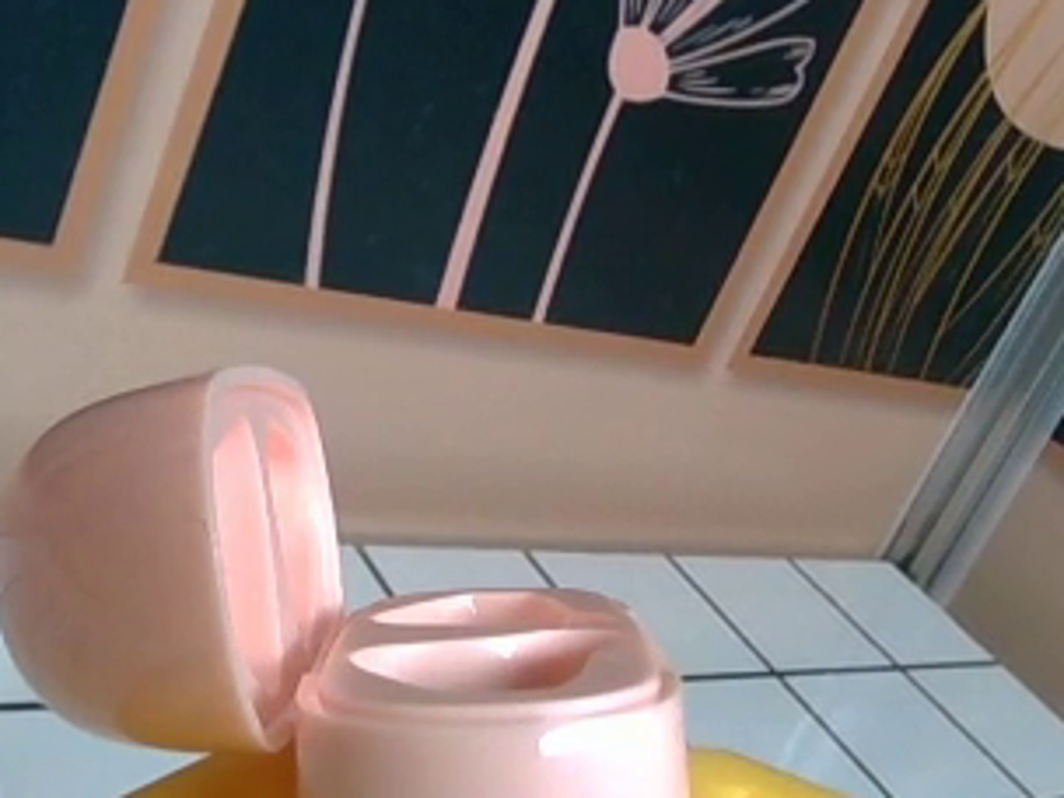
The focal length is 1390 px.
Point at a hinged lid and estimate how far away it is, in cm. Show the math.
Pixel: (166, 561)
Edge pixels: (168, 386), (168, 747)
Size in pixels = 747 − 386 = 361 px
Physical size ≈ 2.0 cm
Depth = focal length × physical size / size in pixels = 1390 × 2.0 / 361 = 7.7 cm
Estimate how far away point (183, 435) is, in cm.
7.5
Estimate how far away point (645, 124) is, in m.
0.653
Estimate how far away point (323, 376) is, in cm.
63.3
